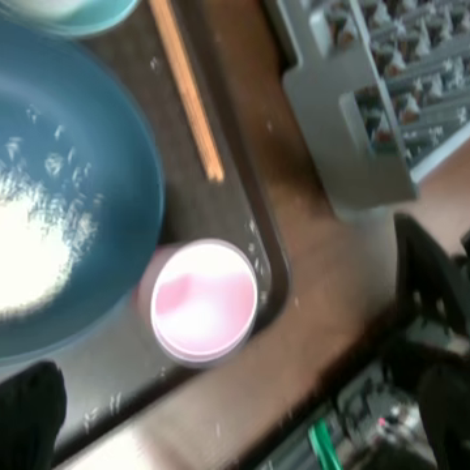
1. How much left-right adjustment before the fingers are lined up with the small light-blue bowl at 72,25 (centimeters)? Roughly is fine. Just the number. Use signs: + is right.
-11
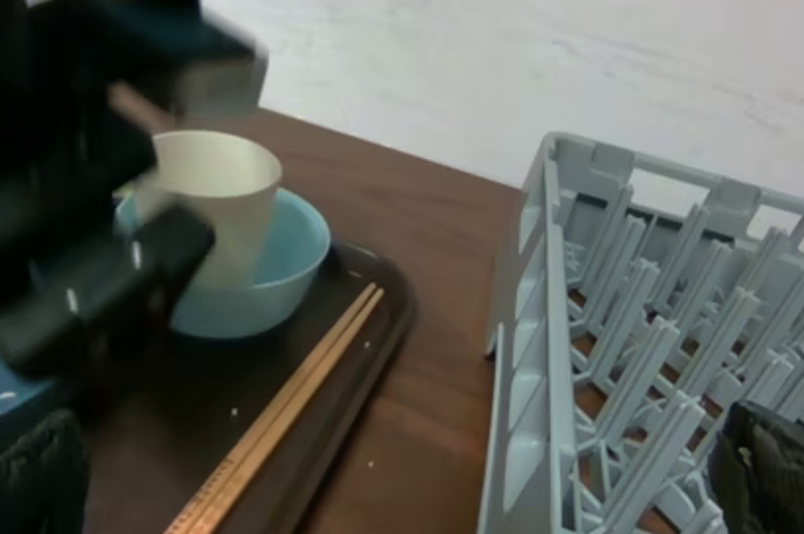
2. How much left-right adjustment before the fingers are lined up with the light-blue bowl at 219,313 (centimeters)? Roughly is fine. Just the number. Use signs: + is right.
-9
